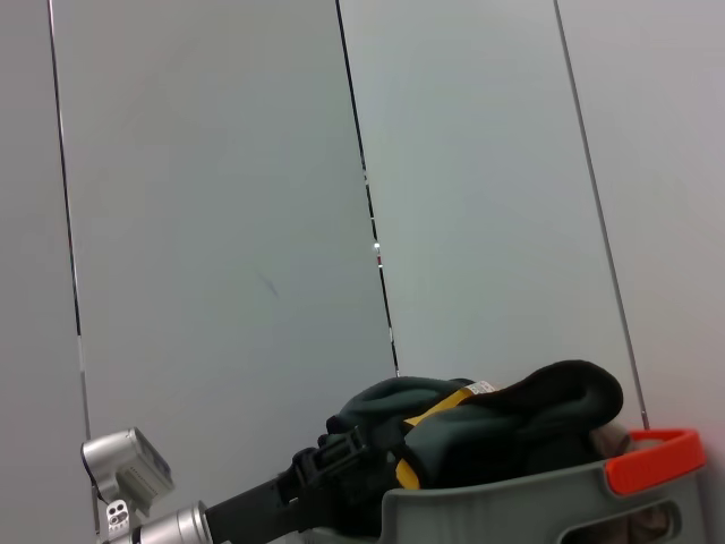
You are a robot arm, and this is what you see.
**From where this photo was taken, how far away is the grey panelled wall seen at (x=225, y=226)? [meters] Roughly is fine.**
0.94 metres

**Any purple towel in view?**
No

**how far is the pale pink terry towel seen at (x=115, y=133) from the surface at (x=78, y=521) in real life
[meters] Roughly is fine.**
There isn't a pale pink terry towel in this view.

**I need the depth offset of the surface at (x=37, y=347) relative to the surface at (x=470, y=525), please. [meters] Roughly is fine.**
0.38 metres

**Is the camera more than 0.4 metres away from the surface at (x=23, y=170)?**
Yes

**Do you see an orange handle anywhere?**
Yes

